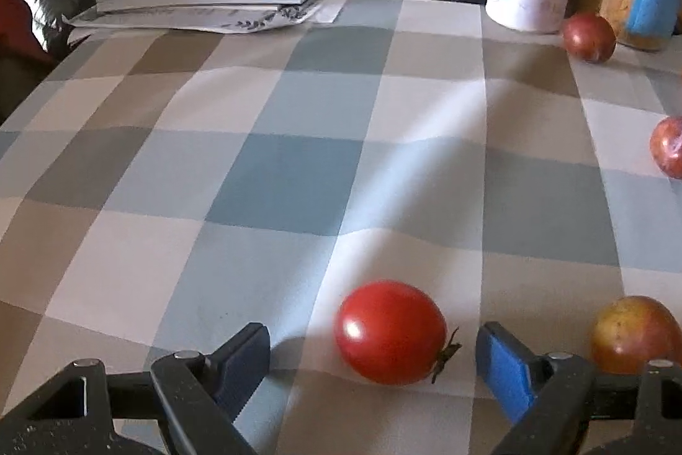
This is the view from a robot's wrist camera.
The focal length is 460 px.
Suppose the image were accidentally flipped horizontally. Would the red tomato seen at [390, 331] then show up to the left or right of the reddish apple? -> right
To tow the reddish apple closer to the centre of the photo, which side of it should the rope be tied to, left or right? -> left
